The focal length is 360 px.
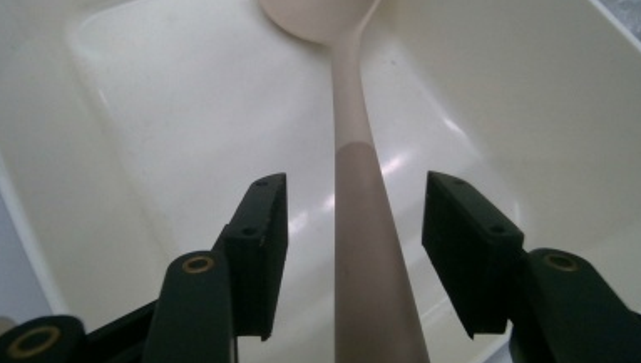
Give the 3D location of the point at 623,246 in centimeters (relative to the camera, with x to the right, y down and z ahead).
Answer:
(13.6, 2.9, 16.2)

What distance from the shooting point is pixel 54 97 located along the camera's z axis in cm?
14.7

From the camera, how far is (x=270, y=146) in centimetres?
20.1

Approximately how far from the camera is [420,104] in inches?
8.85

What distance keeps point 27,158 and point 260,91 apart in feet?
0.42

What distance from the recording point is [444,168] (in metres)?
0.21

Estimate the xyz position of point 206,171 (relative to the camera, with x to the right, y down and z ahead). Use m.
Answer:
(-0.060, -0.005, 0.191)

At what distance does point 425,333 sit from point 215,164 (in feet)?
0.45

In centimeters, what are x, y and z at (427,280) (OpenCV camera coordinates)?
(5.4, 5.0, 18.4)

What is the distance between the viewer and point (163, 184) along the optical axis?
18.5cm

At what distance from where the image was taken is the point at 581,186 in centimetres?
17.0

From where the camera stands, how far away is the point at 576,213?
177mm

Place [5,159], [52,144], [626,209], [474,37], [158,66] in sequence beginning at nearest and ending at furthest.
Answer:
[5,159] < [52,144] < [626,209] < [474,37] < [158,66]

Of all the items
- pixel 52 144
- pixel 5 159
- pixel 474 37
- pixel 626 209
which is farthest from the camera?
pixel 474 37

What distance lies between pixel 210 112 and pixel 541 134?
0.17 m

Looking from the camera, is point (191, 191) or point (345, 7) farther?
point (345, 7)

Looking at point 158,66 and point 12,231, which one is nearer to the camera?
point 12,231

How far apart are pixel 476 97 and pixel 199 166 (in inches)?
6.21

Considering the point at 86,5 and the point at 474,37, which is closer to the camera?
the point at 474,37

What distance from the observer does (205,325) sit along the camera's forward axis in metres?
0.06

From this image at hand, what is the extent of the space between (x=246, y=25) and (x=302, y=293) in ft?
0.55

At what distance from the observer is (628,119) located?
144 mm

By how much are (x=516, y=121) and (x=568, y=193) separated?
44 millimetres
